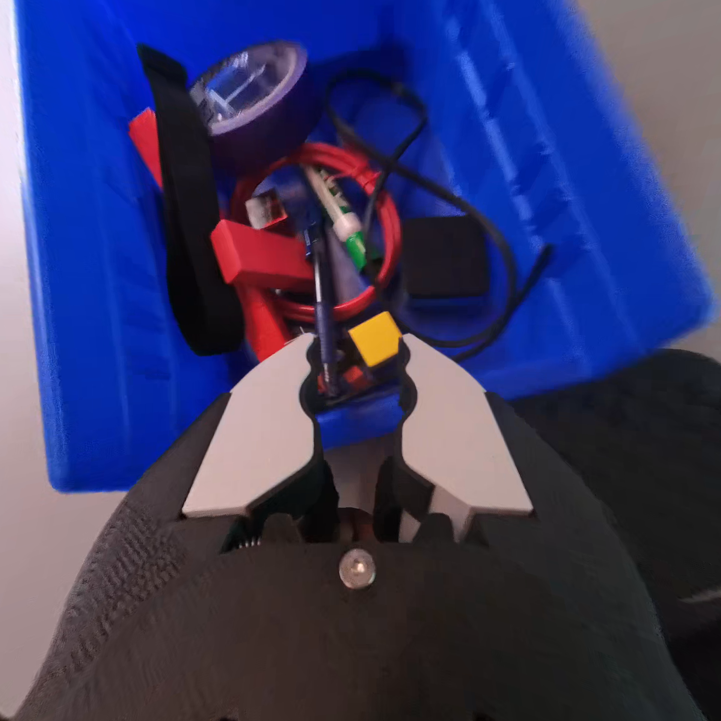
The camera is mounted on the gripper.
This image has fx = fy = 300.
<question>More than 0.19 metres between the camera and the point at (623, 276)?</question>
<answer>No.</answer>
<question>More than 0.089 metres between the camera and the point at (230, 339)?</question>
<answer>Yes.</answer>
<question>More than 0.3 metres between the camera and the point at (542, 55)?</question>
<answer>No.</answer>
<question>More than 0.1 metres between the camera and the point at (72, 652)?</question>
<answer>No.</answer>
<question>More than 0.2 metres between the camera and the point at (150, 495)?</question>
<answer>No.</answer>
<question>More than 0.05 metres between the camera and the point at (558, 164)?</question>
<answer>Yes.</answer>
